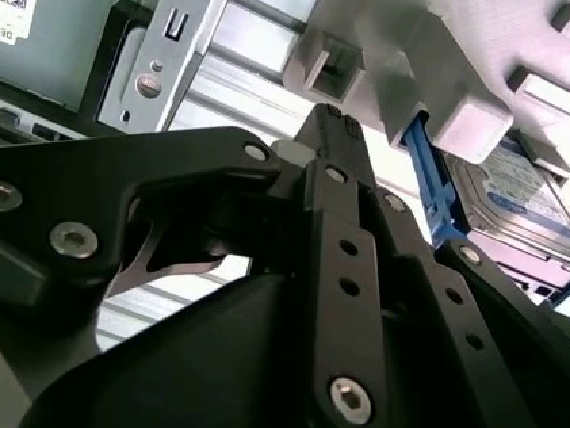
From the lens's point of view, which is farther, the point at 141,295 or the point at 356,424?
the point at 141,295

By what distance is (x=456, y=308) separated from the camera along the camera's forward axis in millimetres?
93

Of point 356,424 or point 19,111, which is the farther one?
point 19,111

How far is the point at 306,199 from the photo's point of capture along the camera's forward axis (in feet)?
0.361

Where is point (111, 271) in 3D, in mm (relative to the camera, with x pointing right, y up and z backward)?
(-24, -8, -75)

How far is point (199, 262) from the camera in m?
0.112

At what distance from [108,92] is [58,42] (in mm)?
28

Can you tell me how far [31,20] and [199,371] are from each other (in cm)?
18.1

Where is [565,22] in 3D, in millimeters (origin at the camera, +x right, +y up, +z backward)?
(177, 120, -324)

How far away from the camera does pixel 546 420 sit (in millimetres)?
95

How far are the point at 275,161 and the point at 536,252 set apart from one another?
193 millimetres

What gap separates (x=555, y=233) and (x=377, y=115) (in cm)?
15.0

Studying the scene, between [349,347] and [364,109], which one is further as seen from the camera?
[364,109]

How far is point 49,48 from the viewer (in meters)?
0.204

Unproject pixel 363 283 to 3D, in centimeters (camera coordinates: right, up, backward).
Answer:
(1.3, -1.1, -8.9)

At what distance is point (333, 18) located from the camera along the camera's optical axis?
0.343 metres

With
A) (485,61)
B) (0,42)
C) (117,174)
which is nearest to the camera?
(117,174)

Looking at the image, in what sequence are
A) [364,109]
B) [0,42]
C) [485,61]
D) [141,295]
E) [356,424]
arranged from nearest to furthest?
[356,424] < [0,42] < [485,61] < [364,109] < [141,295]

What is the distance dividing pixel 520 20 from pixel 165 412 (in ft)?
1.154

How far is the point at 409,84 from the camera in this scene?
35.7 cm

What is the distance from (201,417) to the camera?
0.064 m

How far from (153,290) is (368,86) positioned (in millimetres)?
275

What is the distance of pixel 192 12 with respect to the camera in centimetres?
18.0
